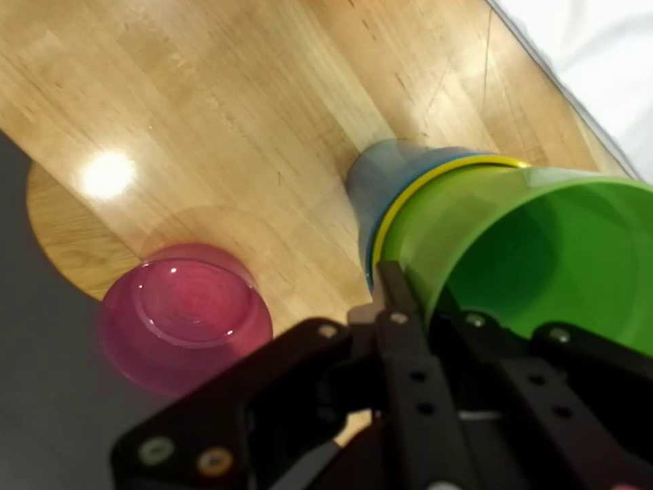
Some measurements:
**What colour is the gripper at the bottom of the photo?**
The gripper is black.

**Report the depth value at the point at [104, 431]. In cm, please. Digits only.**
181.2

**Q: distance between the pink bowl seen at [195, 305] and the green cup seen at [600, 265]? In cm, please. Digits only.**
28.7

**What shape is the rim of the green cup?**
Round, like a circle

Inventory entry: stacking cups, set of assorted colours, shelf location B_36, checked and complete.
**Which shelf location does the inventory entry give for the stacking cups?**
The shelf location given for the stacking cups is B_36.

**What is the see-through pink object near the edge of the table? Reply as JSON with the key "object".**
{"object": "bowl"}

